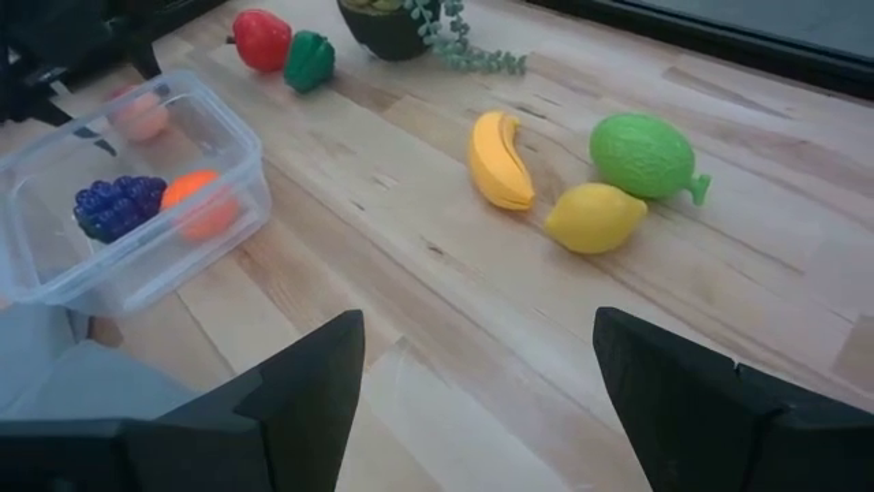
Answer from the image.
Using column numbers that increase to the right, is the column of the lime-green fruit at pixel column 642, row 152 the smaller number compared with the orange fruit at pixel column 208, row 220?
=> no
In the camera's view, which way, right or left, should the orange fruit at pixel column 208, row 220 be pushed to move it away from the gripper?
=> left
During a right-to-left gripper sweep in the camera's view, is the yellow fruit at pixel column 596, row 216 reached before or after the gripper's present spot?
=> before
